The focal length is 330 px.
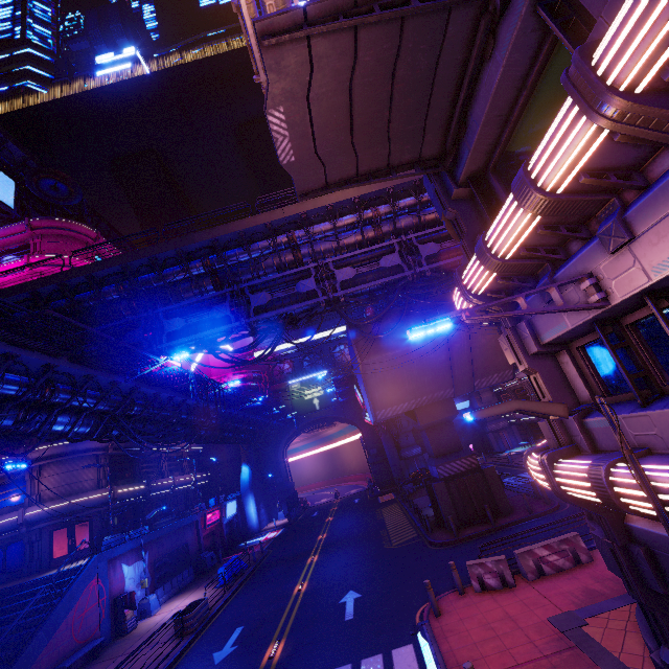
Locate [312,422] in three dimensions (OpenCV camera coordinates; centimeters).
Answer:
(-360, 1416, 5362)

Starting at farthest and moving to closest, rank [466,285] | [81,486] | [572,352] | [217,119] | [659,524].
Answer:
1. [217,119]
2. [81,486]
3. [466,285]
4. [572,352]
5. [659,524]

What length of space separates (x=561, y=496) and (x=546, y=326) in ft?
11.4

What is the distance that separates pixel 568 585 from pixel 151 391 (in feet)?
65.9

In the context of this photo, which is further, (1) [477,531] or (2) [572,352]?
(1) [477,531]

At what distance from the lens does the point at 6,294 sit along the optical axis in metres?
17.8

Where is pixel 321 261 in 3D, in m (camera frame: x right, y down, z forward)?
(-0.75, -4.15, 19.11)

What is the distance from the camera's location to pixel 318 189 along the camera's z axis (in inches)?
350

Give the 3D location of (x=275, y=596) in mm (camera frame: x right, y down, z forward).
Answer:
(-3333, 14776, 18875)

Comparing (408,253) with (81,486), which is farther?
(81,486)

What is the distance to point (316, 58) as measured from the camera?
19.7 feet

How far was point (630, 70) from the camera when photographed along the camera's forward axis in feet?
11.2

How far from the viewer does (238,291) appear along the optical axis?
1914 centimetres

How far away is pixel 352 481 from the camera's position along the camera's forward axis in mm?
68625

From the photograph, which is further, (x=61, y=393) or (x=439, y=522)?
(x=439, y=522)

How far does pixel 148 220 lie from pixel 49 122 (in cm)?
2150

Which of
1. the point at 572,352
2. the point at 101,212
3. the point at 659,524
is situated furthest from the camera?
the point at 101,212

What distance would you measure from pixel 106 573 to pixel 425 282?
25.6 metres

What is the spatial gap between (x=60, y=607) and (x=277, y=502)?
3295cm

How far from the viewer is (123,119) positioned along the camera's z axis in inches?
2340

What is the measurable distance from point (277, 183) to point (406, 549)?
6601 cm

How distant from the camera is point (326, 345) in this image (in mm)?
58000

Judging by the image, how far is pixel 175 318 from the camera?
61.6 feet
